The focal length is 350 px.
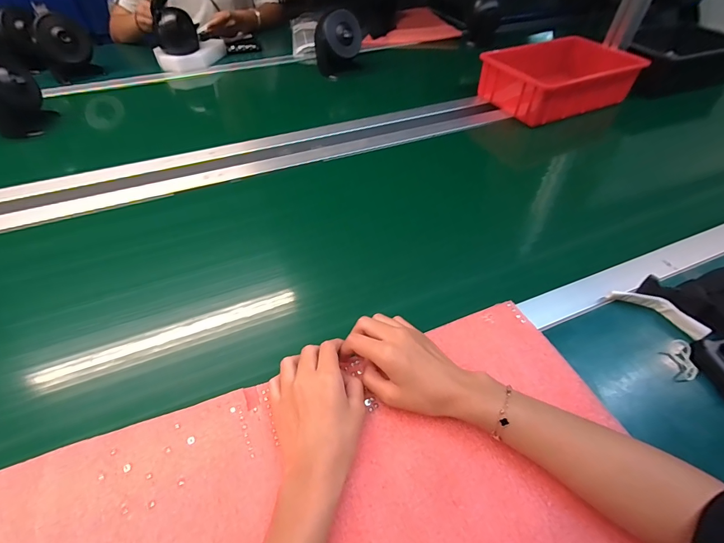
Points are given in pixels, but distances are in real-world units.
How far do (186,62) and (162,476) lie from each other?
1.006 m

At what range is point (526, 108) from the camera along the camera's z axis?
717 millimetres

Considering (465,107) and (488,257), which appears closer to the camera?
(465,107)

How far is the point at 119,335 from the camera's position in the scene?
135.0cm

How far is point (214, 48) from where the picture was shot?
0.978 metres

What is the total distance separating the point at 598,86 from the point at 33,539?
107.7 cm

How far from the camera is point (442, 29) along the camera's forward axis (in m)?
1.120

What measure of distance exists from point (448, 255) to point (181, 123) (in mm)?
1026

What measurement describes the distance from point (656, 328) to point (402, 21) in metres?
1.309

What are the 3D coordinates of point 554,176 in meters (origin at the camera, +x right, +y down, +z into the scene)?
(0.574, -0.285, 1.045)

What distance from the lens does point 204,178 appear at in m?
0.613

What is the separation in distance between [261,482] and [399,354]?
6.20 inches

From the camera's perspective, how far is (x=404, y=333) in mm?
333

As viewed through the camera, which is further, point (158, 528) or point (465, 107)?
point (465, 107)

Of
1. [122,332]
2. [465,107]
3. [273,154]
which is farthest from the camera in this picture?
[122,332]

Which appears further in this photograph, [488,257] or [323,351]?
[488,257]

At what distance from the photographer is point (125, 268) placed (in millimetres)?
1302

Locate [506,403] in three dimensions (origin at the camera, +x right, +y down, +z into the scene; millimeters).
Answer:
(120, 109, 291)

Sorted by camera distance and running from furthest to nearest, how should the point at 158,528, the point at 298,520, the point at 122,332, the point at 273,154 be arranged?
the point at 122,332 → the point at 273,154 → the point at 158,528 → the point at 298,520

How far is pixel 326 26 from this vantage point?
847 millimetres

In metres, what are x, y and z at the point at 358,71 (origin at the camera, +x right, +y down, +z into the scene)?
(-0.010, -0.561, 0.983)

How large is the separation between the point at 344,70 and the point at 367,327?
2.800ft

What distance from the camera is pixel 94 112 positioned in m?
0.968
